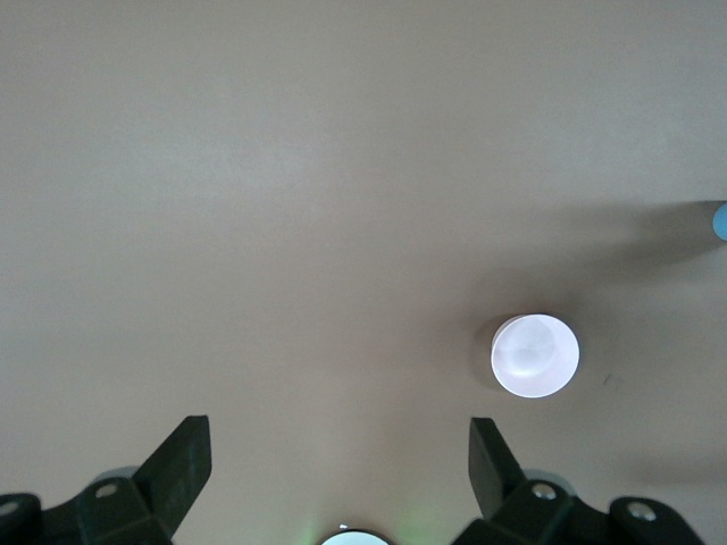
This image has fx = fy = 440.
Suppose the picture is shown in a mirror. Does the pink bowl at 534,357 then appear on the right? No.
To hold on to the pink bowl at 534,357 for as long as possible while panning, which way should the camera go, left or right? Right.
